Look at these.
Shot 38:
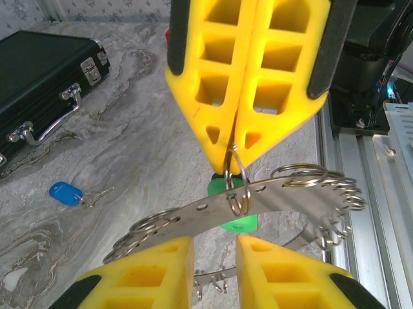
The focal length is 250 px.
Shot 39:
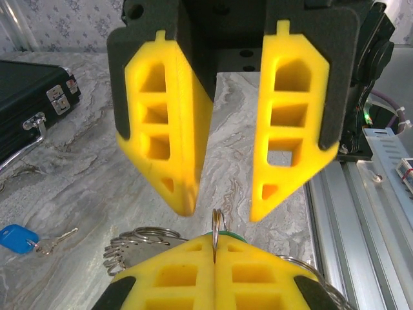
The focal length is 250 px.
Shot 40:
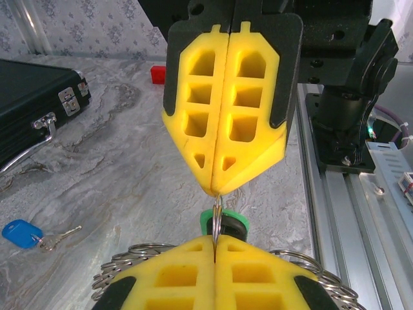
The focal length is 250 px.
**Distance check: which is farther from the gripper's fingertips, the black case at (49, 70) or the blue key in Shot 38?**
The black case.

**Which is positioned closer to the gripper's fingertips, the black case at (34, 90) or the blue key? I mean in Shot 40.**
The blue key.

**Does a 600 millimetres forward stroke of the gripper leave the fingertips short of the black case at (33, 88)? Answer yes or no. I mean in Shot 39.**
No.

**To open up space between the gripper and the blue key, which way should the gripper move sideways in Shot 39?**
Right.

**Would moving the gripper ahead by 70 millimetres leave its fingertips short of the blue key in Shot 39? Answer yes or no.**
Yes.

